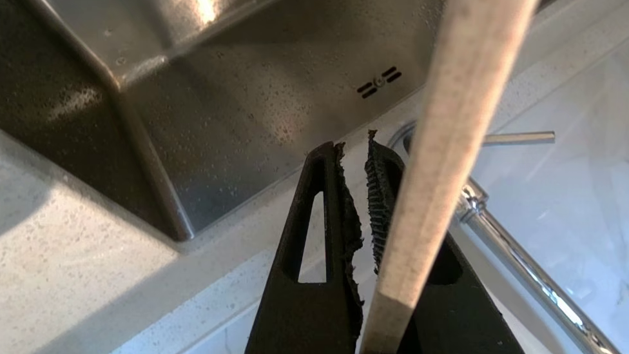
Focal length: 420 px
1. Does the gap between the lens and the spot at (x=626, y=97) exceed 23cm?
yep
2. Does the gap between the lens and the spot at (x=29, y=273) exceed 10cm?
yep
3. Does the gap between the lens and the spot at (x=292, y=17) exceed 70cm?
nope
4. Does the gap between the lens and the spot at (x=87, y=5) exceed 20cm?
yep
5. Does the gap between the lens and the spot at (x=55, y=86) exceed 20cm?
yep
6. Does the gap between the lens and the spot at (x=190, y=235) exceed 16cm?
yep
